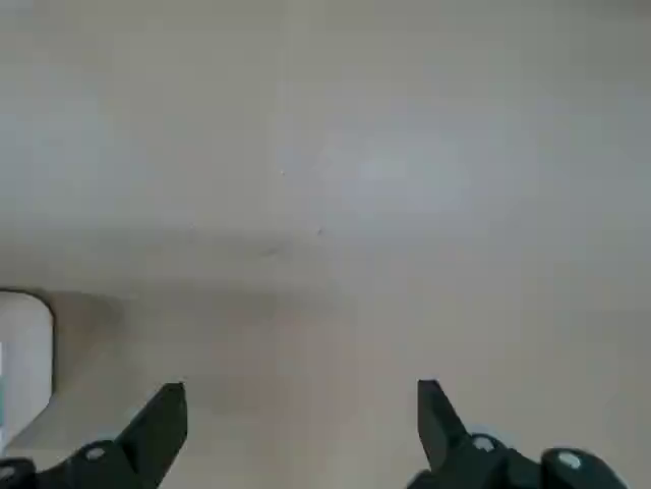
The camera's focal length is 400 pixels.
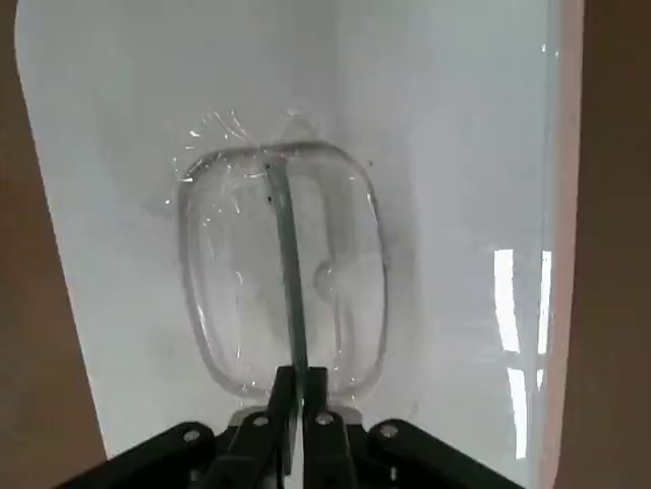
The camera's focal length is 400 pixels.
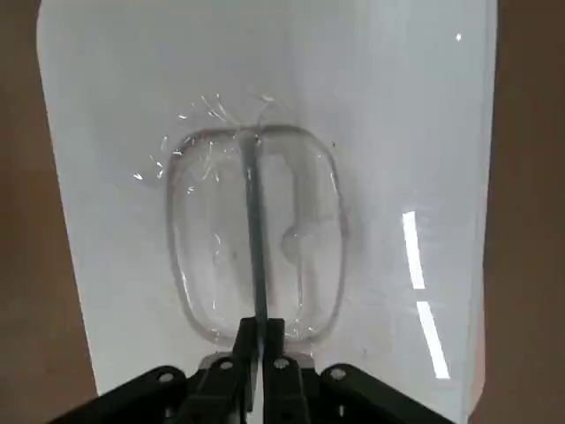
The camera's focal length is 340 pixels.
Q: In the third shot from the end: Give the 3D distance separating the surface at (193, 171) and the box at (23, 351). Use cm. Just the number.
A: 33.3
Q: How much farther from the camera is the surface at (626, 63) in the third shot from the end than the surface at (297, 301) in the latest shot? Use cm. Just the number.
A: 29.9
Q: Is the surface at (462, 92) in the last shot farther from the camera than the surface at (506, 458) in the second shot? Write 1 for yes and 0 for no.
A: 0
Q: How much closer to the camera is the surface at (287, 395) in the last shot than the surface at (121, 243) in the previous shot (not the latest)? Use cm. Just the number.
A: 10.0
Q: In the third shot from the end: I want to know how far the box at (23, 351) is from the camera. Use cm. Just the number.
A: 51.9
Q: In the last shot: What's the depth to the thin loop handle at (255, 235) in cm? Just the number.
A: 18.9
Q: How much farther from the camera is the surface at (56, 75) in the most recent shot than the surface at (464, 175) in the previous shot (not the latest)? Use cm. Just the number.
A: 3.3
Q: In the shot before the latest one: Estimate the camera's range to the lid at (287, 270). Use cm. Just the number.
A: 18.0
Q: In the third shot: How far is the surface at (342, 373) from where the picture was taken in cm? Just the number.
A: 10.0
